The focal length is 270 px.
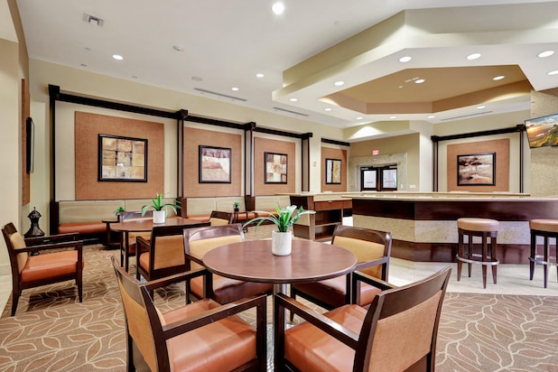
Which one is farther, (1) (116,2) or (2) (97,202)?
(2) (97,202)

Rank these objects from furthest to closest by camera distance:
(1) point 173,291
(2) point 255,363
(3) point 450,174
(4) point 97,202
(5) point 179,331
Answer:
(3) point 450,174 → (4) point 97,202 → (1) point 173,291 → (2) point 255,363 → (5) point 179,331

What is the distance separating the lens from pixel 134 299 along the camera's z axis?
3.77 feet

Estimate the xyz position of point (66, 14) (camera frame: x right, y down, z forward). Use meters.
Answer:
(-3.12, -2.52, 3.97)

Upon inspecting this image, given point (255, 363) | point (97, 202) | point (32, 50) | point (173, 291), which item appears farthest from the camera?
point (97, 202)

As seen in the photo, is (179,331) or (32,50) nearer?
(179,331)

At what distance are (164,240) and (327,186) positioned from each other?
8671 mm

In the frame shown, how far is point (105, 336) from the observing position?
231cm

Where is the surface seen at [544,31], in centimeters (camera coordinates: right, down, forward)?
(341, -199, 346)

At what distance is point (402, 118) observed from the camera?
26.2 ft

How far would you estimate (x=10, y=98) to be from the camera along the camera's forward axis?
385 cm

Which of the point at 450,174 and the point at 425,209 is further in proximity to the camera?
the point at 450,174

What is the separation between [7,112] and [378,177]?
10798mm

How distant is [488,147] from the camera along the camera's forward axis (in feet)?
28.4

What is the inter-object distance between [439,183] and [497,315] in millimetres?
8150

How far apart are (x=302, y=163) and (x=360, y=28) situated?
623cm

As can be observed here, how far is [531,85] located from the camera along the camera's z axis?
546 centimetres

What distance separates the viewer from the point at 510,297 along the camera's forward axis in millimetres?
3063

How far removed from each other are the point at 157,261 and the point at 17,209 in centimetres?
281

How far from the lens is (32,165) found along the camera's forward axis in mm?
4944

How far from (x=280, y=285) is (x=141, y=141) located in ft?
20.2

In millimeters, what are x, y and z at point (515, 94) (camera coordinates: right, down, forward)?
(5214, -2025, 5921)

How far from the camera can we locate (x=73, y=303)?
293cm
